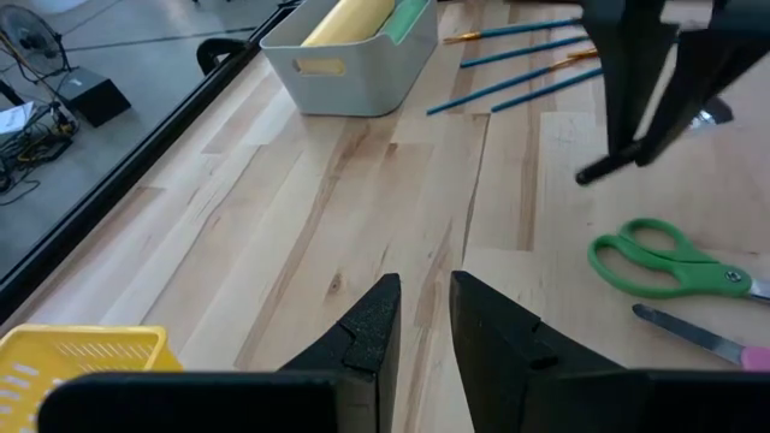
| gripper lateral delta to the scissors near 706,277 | 0.16m right |
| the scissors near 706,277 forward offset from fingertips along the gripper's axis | 0.09m |
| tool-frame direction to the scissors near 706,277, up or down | down |
